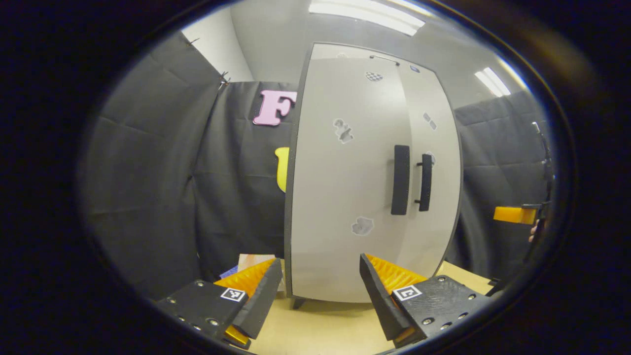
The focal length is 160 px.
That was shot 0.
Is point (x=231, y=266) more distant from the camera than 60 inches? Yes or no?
no
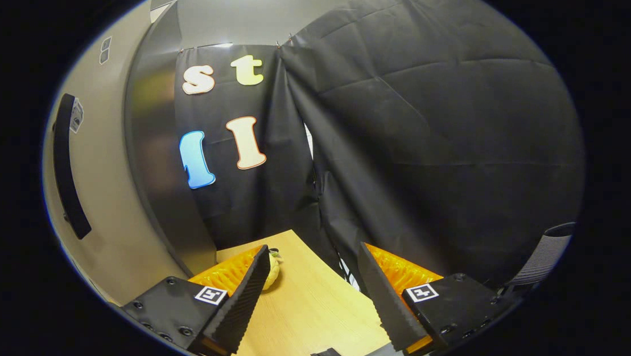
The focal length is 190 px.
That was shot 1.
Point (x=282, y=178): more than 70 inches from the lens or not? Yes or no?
no
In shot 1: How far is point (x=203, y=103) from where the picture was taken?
30.2 inches
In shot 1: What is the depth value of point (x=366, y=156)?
29.5 inches
